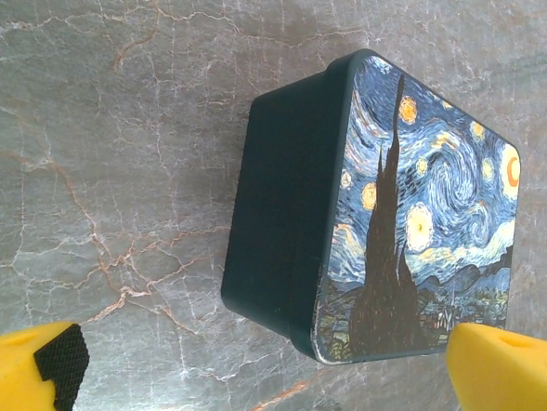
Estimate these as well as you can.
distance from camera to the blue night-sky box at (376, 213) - 15.5 centimetres
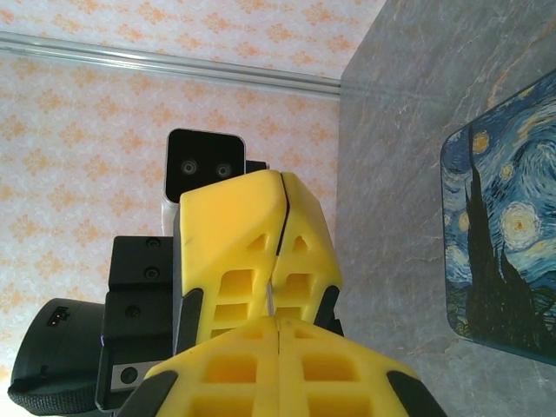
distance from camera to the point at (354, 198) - 62.0 centimetres
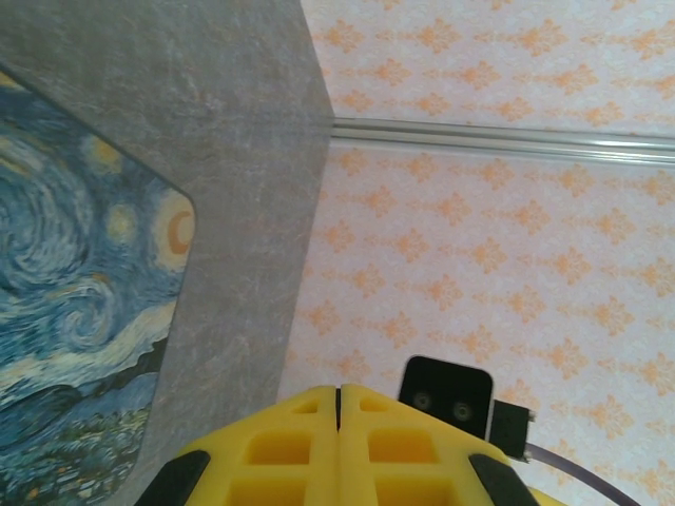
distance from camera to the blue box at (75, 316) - 13.3 centimetres
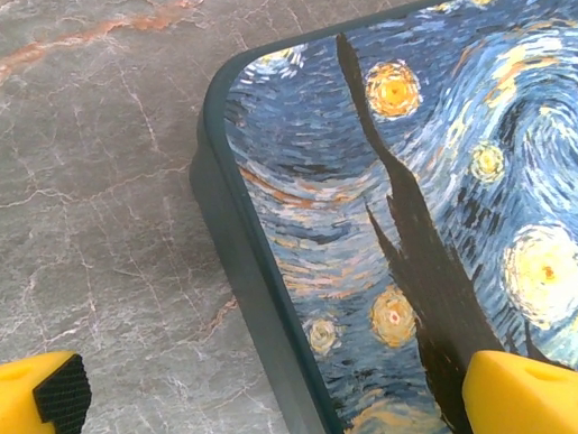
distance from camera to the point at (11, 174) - 13.6 centimetres
